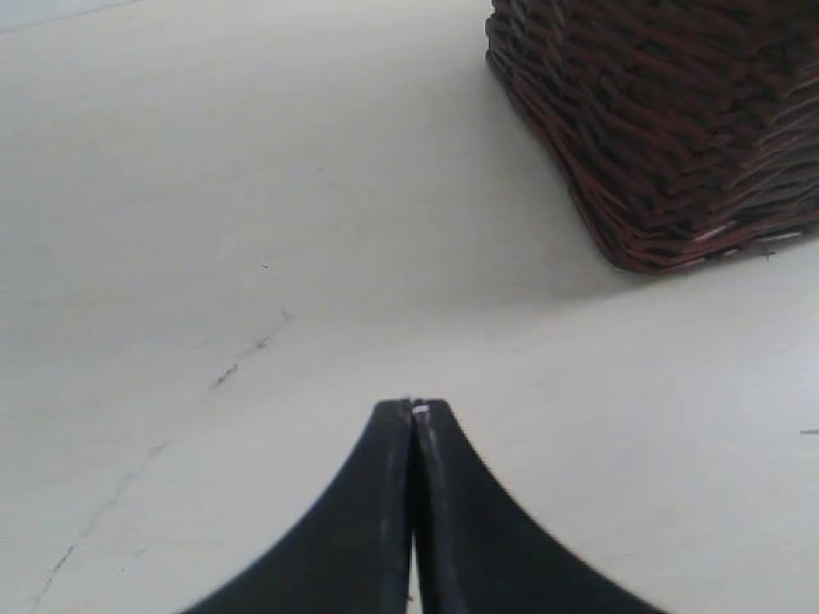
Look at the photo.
Forward gap along the gripper's axis between gripper tips and the basket at (666, 115)? Give it in inches. Roughly is fine.
Answer:
about 8 inches
What planar nudge makes the fingers point straight at the basket at (666, 115)? Give it in inches. Roughly is fine.
Answer:
right by 5 inches / up by 2 inches
